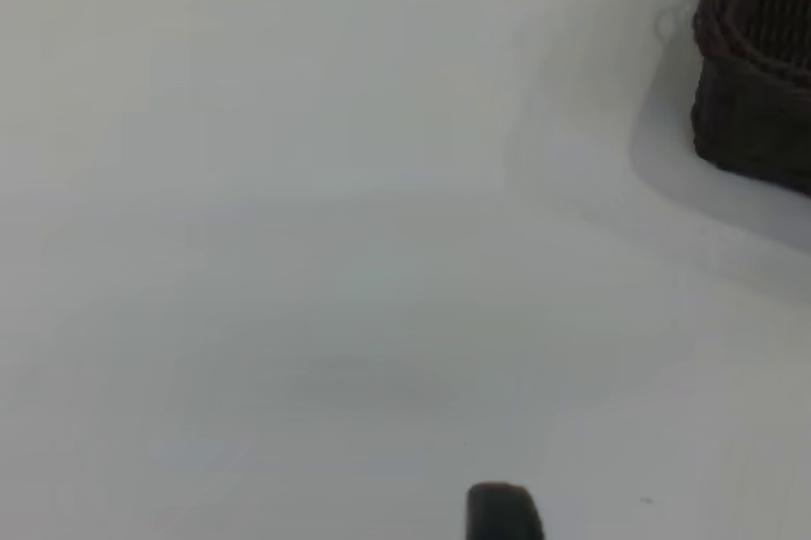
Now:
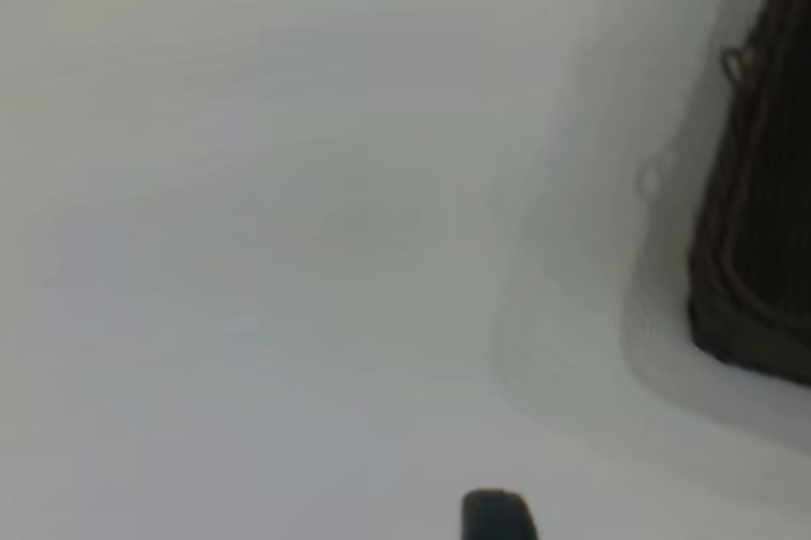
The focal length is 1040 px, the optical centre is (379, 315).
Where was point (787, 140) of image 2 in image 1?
out of view
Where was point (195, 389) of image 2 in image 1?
[237, 163]
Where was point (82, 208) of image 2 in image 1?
[150, 16]
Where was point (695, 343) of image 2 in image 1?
[698, 152]
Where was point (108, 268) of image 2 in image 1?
[168, 63]
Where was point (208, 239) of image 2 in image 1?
[260, 47]
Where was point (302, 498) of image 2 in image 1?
[327, 257]
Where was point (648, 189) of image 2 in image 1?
[663, 33]
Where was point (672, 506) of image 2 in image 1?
[668, 285]
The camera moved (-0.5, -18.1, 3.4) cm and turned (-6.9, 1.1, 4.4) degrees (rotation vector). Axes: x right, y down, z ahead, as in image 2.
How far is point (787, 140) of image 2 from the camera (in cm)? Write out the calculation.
In image 1: out of view, so can't triangulate
Depth by eye ≈ 54.5 cm
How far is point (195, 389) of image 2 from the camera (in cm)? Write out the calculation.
In image 1: (237, 163)
Lens distortion: small
Corrected for the turn = (237, 163) rotated by (6.9, -1.1, -4.4) degrees = (196, 44)
Parallax in y = 44 - 389 = -345 px
Pixels from centre = 44 - 315 = -271 px
Depth = (focal length × move down - pixels from centre × move ahead) / parallax = (1040 × (-18.1) - (-271) × 3.4) / (-345) = (-18824 - (-921.4)) / (-345) = -17902.6 / (-345) = 51.9 cm
